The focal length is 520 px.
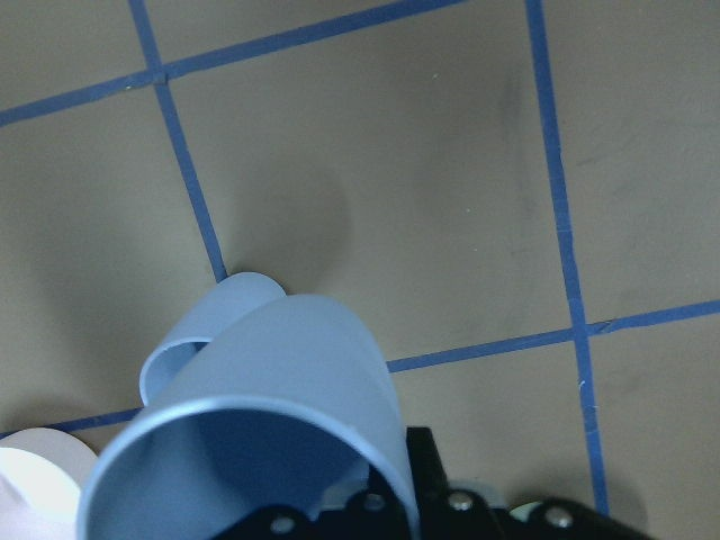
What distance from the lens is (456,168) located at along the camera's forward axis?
1.143 ft

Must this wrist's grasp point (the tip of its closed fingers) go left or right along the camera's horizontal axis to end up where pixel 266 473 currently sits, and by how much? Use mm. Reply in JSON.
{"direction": "left", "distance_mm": 46}

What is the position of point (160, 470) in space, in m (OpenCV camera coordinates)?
(-0.061, 0.061, 0.158)

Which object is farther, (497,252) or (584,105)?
(497,252)

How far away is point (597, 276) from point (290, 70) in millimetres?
250

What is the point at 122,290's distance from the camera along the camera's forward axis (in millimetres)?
390

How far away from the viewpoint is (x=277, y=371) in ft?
0.420

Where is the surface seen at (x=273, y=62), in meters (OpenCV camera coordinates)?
(-0.057, -0.134, 0.337)

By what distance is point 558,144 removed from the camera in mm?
340

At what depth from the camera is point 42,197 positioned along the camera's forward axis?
1.224 feet

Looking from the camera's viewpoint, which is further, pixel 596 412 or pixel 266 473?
pixel 596 412

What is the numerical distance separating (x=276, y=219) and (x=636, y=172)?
24.2cm

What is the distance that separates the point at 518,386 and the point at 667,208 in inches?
6.33

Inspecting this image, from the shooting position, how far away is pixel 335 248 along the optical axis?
37.0 cm

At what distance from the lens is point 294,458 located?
0.191 m

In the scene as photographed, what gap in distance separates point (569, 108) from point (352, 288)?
0.187 meters

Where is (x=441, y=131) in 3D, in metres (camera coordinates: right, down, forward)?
(0.052, -0.091, 0.342)

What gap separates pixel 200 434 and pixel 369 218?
0.213m

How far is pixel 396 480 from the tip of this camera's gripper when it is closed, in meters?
0.044

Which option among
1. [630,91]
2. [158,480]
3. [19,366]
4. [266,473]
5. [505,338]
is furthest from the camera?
[19,366]

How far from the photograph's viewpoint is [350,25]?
32.8cm

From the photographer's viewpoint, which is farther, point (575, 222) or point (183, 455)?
point (575, 222)

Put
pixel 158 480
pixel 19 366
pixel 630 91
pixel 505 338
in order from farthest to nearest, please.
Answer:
pixel 19 366 → pixel 505 338 → pixel 630 91 → pixel 158 480

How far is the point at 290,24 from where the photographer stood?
330 millimetres

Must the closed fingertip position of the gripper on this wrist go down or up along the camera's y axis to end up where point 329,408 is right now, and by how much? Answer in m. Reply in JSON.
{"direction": "up", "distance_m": 0.026}

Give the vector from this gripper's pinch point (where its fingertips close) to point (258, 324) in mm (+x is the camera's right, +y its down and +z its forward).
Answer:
(-44, -40, 4)
